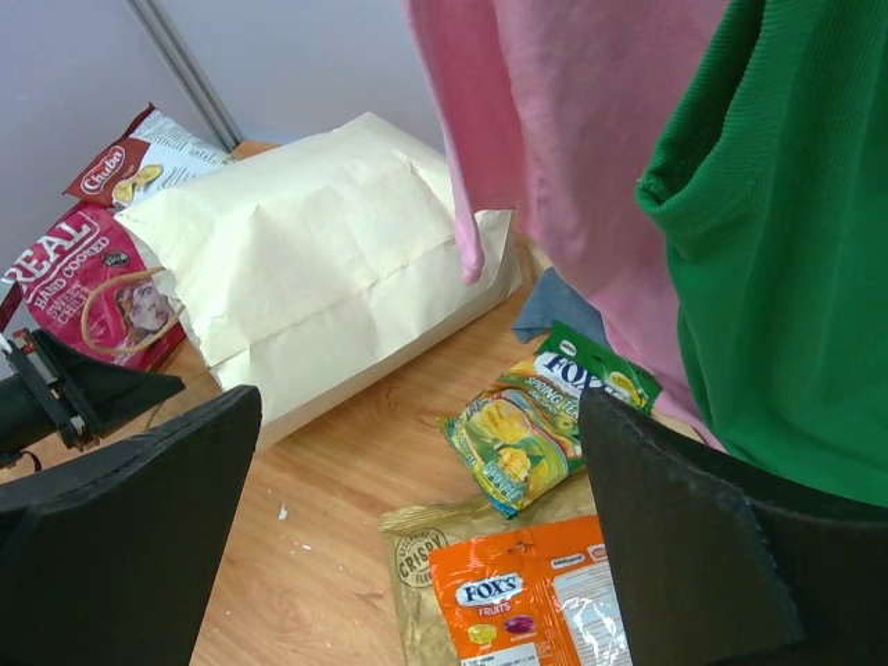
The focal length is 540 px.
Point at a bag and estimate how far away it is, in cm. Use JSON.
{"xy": [310, 255], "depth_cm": 47.0}
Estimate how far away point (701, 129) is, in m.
0.194
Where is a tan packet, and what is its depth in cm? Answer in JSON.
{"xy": [414, 530], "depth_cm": 41.5}
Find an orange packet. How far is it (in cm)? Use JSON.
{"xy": [525, 595], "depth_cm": 33.9}
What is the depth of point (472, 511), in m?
0.413
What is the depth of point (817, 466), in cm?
35.5
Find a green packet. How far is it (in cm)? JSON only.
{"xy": [514, 436], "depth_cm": 41.5}
